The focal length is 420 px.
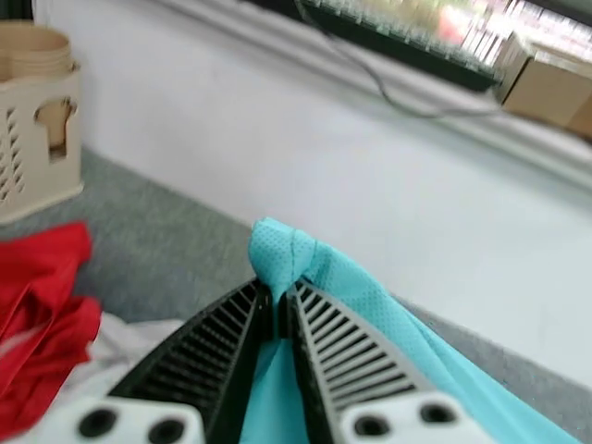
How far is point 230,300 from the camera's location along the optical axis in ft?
0.387

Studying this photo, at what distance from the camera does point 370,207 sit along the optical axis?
49.7cm

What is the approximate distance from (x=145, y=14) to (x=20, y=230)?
0.266 meters

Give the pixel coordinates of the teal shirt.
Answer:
[296, 254]

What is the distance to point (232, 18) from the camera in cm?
44.0

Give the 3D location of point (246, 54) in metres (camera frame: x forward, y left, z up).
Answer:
(0.455, 0.046, 0.177)

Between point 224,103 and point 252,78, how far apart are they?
48mm

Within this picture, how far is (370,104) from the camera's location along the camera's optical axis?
43.8cm

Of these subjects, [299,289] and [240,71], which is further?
[240,71]

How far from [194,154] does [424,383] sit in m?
0.486

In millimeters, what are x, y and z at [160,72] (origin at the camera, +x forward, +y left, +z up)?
(496, 151, 171)

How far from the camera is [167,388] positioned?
84 mm

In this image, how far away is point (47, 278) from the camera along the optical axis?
1.113 feet

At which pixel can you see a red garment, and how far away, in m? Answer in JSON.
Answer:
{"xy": [41, 305], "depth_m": 0.327}

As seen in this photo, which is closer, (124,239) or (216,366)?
(216,366)

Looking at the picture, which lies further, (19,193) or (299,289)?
(19,193)

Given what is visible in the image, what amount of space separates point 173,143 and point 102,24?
6.07 inches

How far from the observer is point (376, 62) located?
0.418 metres

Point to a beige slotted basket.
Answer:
[37,120]

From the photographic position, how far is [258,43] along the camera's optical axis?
445 mm
